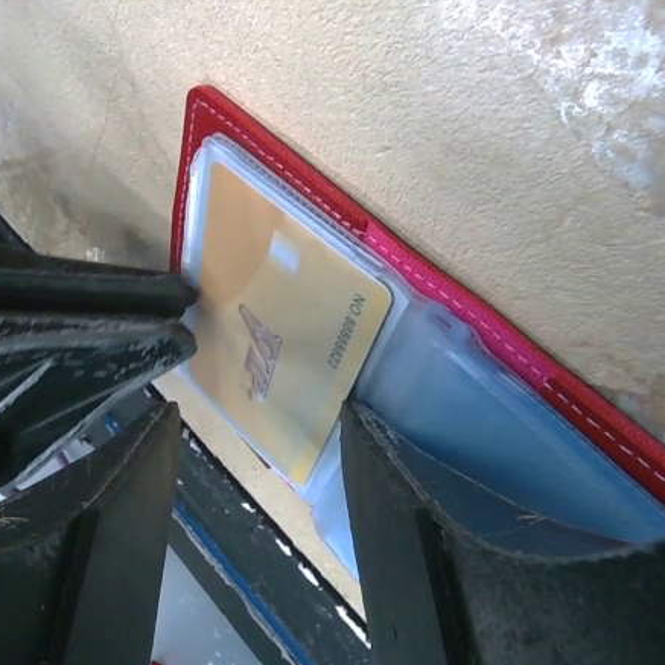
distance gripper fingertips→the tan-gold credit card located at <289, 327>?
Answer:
It's 23 mm.
